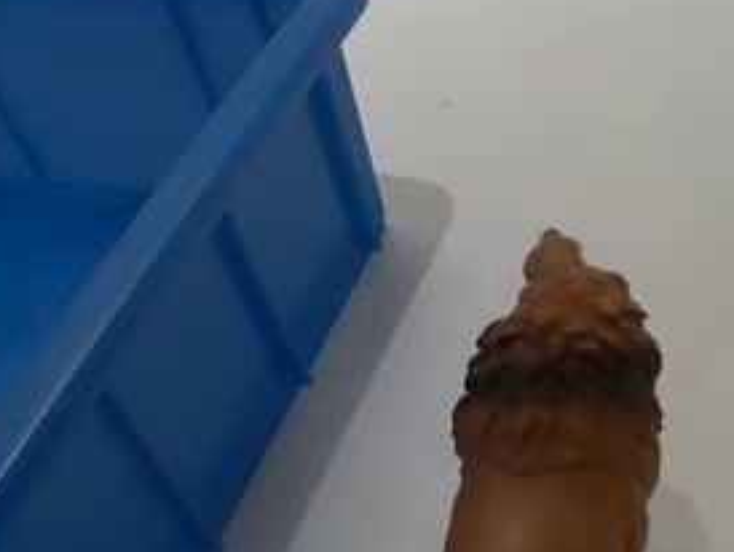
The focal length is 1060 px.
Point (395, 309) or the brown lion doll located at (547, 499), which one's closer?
It looks like the brown lion doll located at (547, 499) is nearer.
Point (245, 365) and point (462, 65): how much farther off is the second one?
11.0 cm farther.
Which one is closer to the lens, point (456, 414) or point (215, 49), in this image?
Point (456, 414) is closest.
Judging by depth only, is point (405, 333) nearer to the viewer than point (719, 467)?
No.
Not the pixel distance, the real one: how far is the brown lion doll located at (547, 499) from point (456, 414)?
Somewhere around 2.1 cm.
